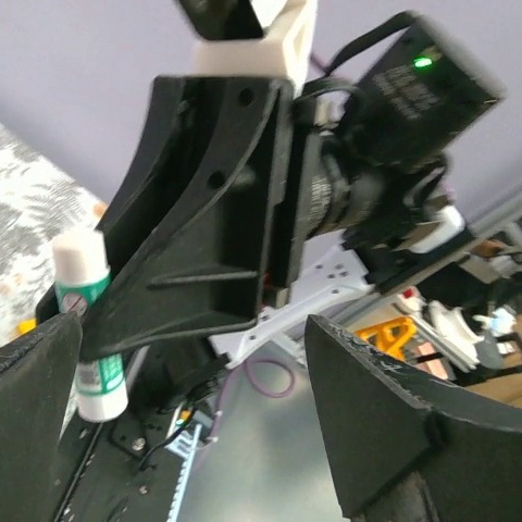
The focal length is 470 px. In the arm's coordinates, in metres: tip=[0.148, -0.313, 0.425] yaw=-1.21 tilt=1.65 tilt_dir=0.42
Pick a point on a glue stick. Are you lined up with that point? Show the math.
Glue stick: pixel (81, 260)
Going straight down, the gripper lands at: (110, 397)
Offset right in the image ≈ -0.035 m
Offset up in the image ≈ 0.022 m
Image right, in the arm's axes = (cos(yaw), sin(yaw)) = (cos(-1.21), sin(-1.21)) = (0.353, -0.936)
Image up, in the arm's axes = (-sin(yaw), cos(yaw)) = (0.936, 0.353)
Move = offset right · image right + offset up · image up = -0.035 · (0.353, -0.936) + 0.022 · (0.936, 0.353) = (0.008, 0.041) m
Target = tip + move = (0.148, -0.313) + (0.008, 0.041) = (0.156, -0.272) m
Distance to move = √(0.008² + 0.041²) = 0.042 m
Lined up (within 0.02 m)? 0.042 ≥ 0.02, so no
